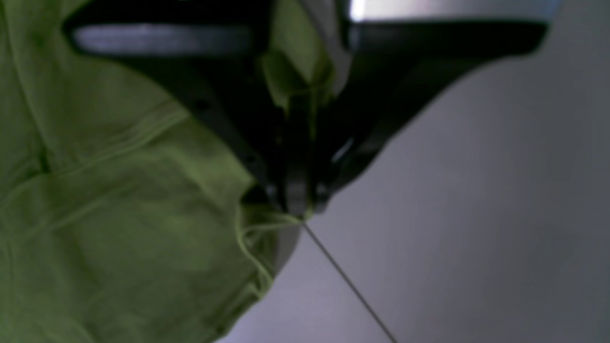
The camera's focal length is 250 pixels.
Estimate how far from the lens the surface at (472, 182) is. Report lengths in metres.
About 0.124 meters.

What's the camera depth reading for the surface at (477, 179), in metres?
About 0.123 meters.

Is the camera more than 0.05 meters away from the surface at (578, 249)? Answer yes or no.
Yes.

Tell me if the surface at (516, 314) is beyond 0.09 meters from the camera. Answer yes or no.
Yes.

Please estimate how far the surface at (292, 329) lies from the surface at (105, 134). Report lengths in metres.
About 0.145 meters.

i need the depth for the surface at (292, 329)
Report lengths in metres.
About 0.141 meters.

